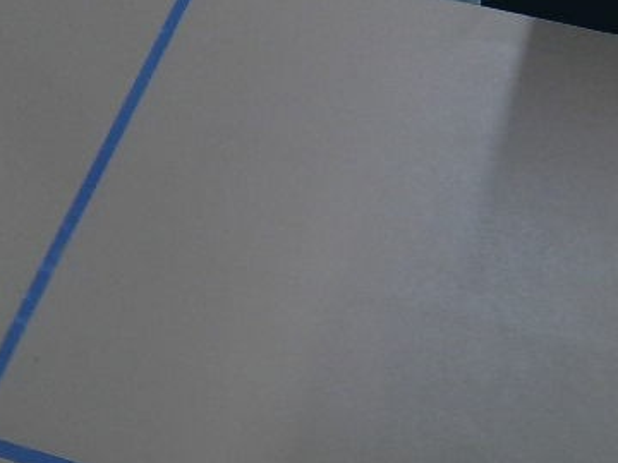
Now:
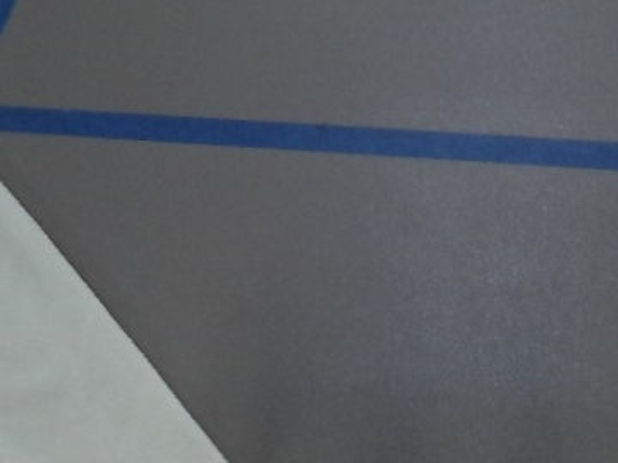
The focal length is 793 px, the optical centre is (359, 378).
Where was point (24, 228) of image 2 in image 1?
out of view
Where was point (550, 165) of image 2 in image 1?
out of view
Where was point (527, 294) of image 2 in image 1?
out of view
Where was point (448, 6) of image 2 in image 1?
[237, 414]
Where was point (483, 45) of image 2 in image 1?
[247, 446]
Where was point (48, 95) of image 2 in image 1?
[15, 433]
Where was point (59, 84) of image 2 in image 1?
[21, 427]
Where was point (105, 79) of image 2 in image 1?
[46, 428]
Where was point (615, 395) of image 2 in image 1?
out of view
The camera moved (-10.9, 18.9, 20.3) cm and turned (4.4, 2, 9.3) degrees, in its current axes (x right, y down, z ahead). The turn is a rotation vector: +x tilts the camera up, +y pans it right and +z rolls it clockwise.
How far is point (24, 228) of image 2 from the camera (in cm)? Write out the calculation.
Match in image 1: out of view, so can't triangulate
Depth ~ 22.6 cm
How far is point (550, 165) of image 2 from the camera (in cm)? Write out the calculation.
Match in image 1: out of view, so can't triangulate
Depth ~ 22.6 cm
